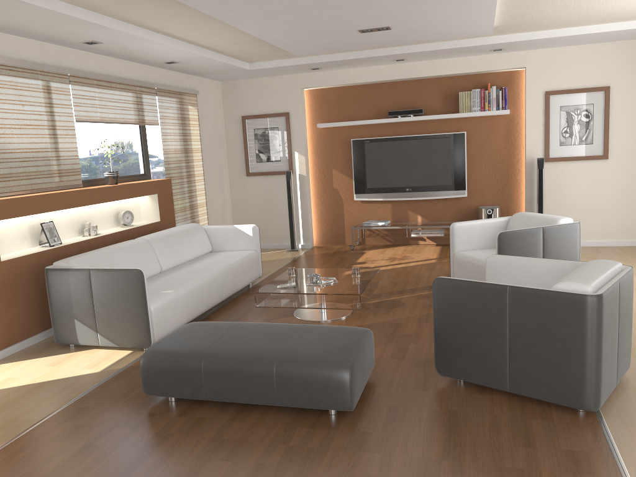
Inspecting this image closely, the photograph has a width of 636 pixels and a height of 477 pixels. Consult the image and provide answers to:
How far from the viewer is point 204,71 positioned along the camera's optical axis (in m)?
7.08

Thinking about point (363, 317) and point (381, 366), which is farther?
point (363, 317)

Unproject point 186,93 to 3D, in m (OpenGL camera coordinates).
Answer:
(-1.70, 1.88, -7.14)

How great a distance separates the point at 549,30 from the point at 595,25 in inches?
18.2

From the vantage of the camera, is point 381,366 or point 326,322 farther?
point 326,322

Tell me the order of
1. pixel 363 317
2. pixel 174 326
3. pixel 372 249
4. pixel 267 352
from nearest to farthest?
pixel 267 352 → pixel 174 326 → pixel 363 317 → pixel 372 249

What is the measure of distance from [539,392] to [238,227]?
3913 millimetres

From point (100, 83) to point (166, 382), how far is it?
3.59m

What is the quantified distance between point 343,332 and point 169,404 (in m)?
1.12

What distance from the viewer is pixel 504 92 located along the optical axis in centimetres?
716

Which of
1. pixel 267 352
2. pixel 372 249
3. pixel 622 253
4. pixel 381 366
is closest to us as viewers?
pixel 267 352

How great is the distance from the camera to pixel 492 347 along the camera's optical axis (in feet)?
10.1

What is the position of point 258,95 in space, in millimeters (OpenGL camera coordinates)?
(-871, 2081, -8008)

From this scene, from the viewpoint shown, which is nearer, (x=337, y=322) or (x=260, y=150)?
(x=337, y=322)

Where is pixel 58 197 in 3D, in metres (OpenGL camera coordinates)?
(-2.28, 0.36, -4.84)

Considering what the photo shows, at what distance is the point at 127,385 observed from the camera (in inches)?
141

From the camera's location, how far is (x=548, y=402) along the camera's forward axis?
302 cm

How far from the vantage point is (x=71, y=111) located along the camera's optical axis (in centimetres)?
512

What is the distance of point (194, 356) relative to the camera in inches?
124

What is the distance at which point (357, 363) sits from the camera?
299 centimetres

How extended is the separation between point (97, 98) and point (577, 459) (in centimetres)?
509

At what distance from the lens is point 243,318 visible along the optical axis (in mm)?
4877

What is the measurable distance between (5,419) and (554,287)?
3.16m
